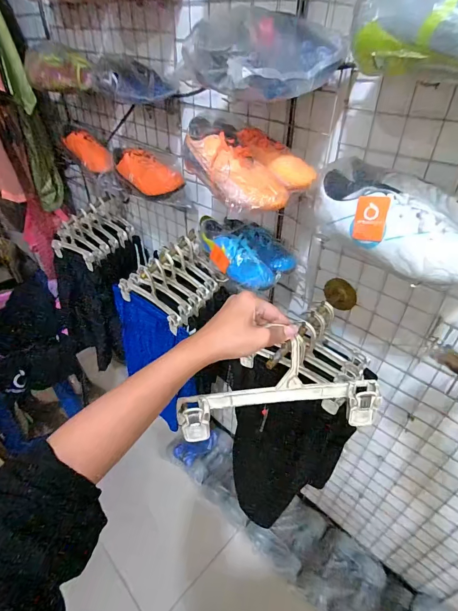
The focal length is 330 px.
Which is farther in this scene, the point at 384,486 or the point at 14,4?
the point at 14,4

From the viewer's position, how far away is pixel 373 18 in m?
0.33

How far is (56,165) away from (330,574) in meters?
1.78

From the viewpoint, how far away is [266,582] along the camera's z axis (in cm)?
110.2

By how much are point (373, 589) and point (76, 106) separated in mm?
1843

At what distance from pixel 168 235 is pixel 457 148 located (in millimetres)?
826

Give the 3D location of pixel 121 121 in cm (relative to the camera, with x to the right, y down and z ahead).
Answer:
(-32.0, -54.7, 98.1)

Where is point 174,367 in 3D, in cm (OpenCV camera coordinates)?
(-5.3, 6.1, 32.5)

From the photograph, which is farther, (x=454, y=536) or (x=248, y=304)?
(x=454, y=536)

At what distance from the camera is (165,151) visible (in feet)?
2.99

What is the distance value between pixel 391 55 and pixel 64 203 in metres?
1.37

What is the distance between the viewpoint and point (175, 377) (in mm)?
326

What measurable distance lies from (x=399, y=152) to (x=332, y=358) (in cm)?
39.9

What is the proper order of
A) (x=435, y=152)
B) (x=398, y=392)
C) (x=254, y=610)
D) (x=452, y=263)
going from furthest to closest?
(x=254, y=610) → (x=398, y=392) → (x=435, y=152) → (x=452, y=263)

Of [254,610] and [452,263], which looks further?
[254,610]

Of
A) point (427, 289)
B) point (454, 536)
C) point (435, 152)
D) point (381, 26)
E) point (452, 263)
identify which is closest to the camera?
point (381, 26)

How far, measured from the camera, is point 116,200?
46.84 inches

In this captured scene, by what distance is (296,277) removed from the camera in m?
0.79

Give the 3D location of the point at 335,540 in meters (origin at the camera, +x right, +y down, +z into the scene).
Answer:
(0.371, 0.815, 1.146)

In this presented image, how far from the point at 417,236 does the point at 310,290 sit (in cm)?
38.0

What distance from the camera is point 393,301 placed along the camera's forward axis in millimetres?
651

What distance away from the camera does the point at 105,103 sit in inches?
39.68

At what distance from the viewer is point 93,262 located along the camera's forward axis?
1051 mm
